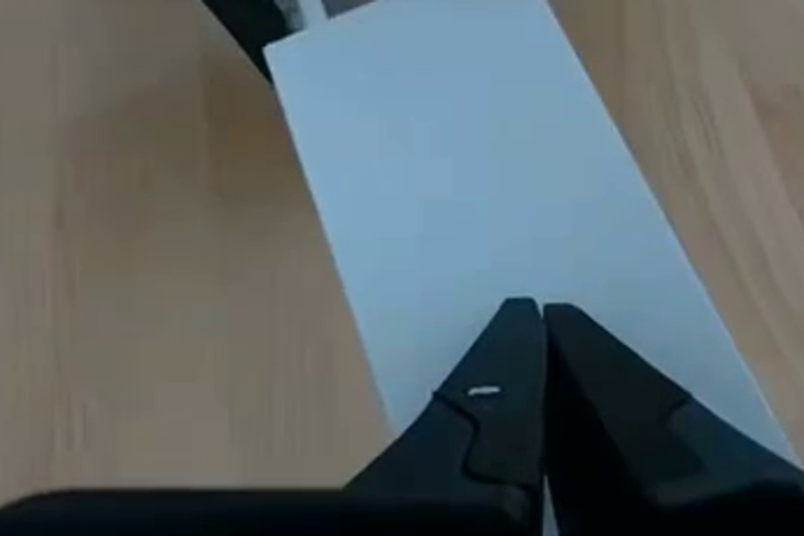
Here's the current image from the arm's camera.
- The flat white cover near (488, 182) — how much sideways and how much up or down to line up? Tell me briefly.
- That's 0.7 centimeters left and 2.1 centimeters up.
- Checking: how far is the flat white cover near (488, 182) from my camera right now? Tell me briefly.
- It's 11.0 centimeters away.
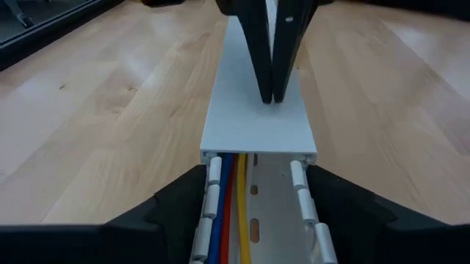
- Checking: how far is the flat white lid near (257, 110) from my camera right now? Tell me briefly.
- It's 11.8 centimeters away.
